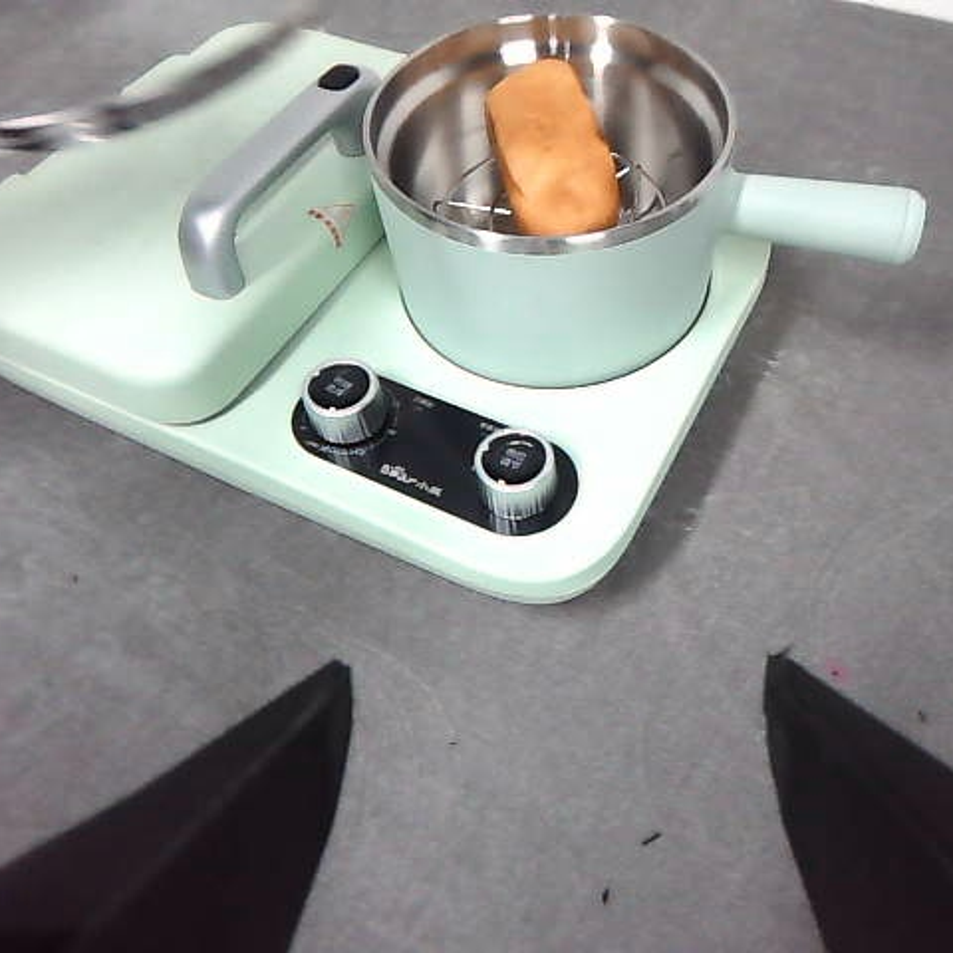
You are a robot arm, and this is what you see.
Ignoring sideways offset, the potato at (554, 145) is ahead of the fingertips along the gripper's axis by 12 inches.
